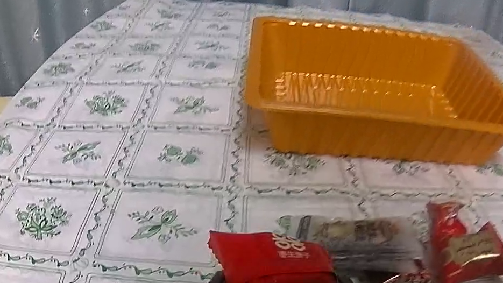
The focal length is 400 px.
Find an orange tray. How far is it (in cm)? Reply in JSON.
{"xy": [334, 88], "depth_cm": 46.5}
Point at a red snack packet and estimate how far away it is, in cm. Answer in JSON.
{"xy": [277, 277], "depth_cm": 13.5}
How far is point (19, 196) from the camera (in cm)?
28.5
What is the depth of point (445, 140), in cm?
34.1
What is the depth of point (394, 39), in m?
0.461
